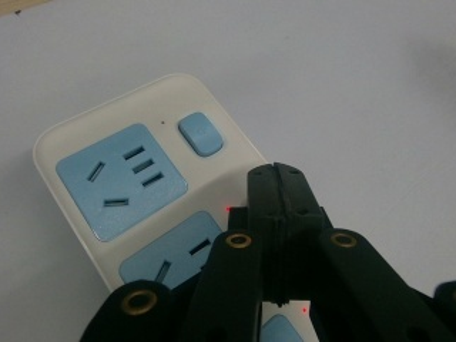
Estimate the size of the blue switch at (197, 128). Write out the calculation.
True size: about 1.8 cm
Edge pixels: (188, 116), (214, 152)
Size in pixels = sqrt((214 - 188)^2 + (152 - 116)^2) = 44 px
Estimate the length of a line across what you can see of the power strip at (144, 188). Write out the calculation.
True size: about 6.9 cm
Edge pixels: (73, 230), (242, 132)
Size in pixels = sqrt((242 - 73)^2 + (230 - 132)^2) = 195 px
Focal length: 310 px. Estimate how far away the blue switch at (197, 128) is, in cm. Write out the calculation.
Distance from the camera = focal length * true size / size in pixels = 310 * 1.8 / 44 = 12.7 cm
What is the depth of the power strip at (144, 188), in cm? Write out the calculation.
Distance from the camera = focal length * true size / size in pixels = 310 * 6.9 / 195 = 11.0 cm
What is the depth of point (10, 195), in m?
0.127
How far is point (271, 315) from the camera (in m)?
0.081
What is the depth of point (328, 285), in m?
0.066
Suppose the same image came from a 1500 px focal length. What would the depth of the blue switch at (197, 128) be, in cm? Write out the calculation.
Distance from the camera = focal length * true size / size in pixels = 1500 * 1.8 / 44 = 61.4 cm
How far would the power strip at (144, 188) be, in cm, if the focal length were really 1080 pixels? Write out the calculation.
Distance from the camera = focal length * true size / size in pixels = 1080 * 6.9 / 195 = 38.2 cm
